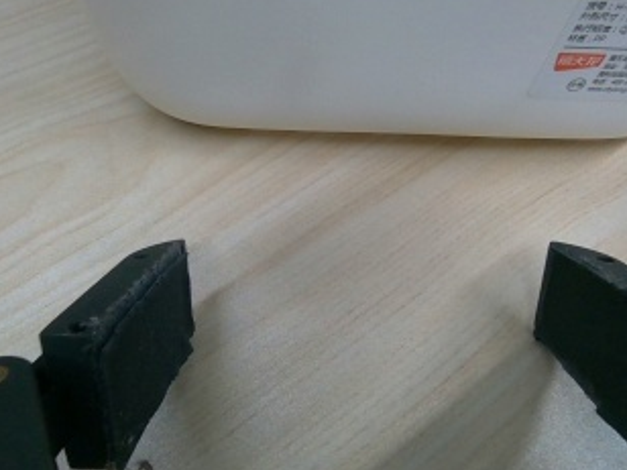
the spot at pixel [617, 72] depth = 10.0 cm
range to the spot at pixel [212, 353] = 10.0 cm
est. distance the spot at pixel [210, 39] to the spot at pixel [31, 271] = 7.5 cm
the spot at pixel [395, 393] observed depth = 10.0 cm
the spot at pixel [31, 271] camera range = 11.6 cm
